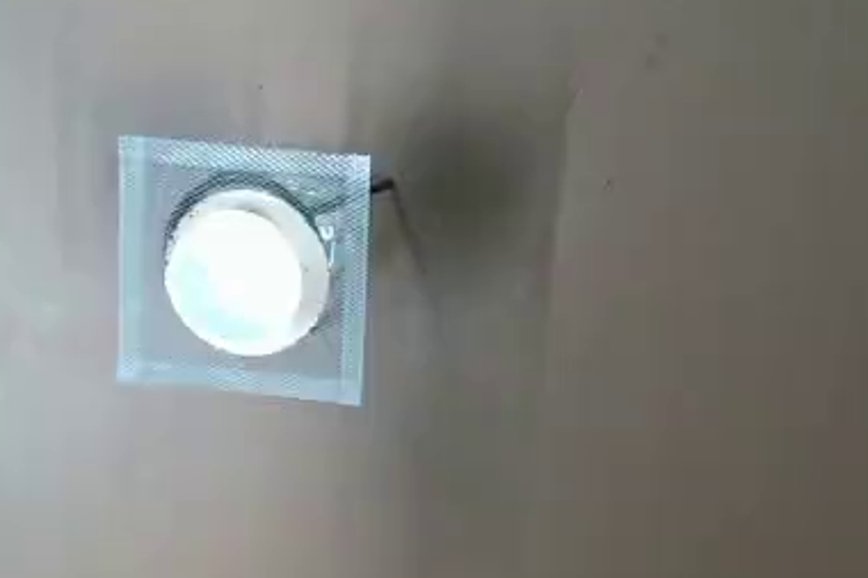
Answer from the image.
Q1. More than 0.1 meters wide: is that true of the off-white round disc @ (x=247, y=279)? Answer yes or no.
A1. No

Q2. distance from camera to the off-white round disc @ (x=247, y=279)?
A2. Depth: 42.5 centimeters.

